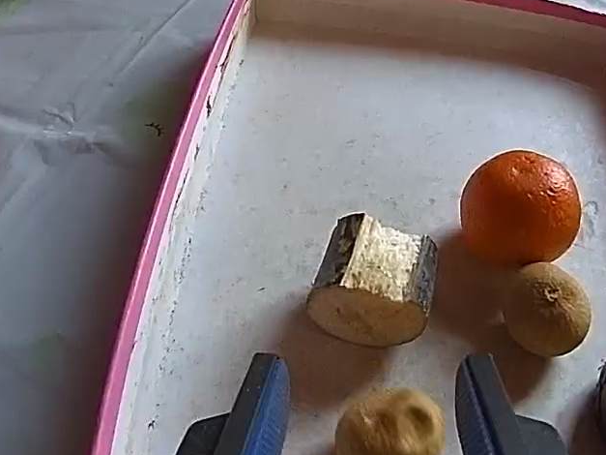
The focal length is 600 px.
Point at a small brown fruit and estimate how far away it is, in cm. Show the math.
Position in the image: (545, 307)
Edge pixels: (514, 341), (576, 279)
Apparent span = sqrt((576 - 514)^2 + (341 - 279)^2) = 88 px
True span ≈ 2.6 cm
Distance from the camera = focal length * true span / apparent span = 600 * 2.6 / 88 = 17.7 cm
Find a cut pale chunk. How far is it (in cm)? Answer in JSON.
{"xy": [373, 278], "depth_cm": 15.4}
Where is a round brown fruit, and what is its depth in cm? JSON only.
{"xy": [389, 436], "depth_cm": 13.2}
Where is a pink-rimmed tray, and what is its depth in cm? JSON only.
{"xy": [171, 213], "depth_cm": 17.1}
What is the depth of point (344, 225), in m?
0.166
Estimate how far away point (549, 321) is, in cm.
16.3
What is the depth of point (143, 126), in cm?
22.6
